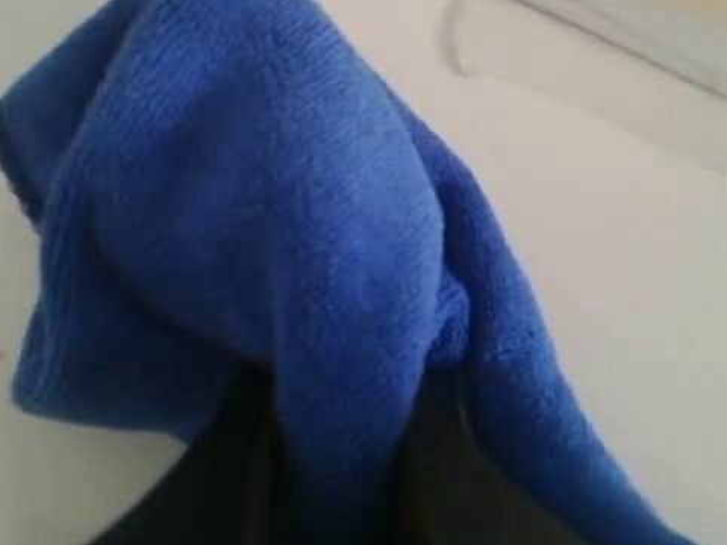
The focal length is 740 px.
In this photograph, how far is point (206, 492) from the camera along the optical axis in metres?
0.080

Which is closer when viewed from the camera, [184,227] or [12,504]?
[184,227]

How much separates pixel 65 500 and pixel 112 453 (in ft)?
0.036

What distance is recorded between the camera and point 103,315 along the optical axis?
0.387ft

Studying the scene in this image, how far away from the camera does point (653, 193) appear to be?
15.3cm

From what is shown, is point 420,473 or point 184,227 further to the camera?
point 184,227

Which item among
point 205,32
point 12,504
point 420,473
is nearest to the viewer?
point 420,473

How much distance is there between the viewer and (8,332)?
0.140m

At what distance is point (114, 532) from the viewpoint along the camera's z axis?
0.073 m

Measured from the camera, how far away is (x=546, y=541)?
75mm

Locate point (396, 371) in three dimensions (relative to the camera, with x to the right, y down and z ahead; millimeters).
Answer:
(4, 13, 98)

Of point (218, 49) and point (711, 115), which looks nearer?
point (218, 49)

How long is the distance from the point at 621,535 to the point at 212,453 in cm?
7.0

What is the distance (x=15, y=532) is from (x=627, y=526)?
4.07 inches

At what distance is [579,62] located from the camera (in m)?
0.155

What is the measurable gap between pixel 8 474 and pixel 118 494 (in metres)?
0.020

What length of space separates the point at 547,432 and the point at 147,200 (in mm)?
73

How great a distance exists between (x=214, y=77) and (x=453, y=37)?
6.5 centimetres

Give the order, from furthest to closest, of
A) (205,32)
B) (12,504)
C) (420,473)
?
(12,504) > (205,32) > (420,473)

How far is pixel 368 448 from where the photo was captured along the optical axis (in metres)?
0.095

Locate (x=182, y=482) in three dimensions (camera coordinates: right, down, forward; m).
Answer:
(-0.019, 0.022, 0.082)

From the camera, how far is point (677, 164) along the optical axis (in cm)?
15.4

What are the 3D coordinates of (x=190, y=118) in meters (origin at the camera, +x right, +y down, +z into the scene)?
(-0.026, -0.023, 0.110)
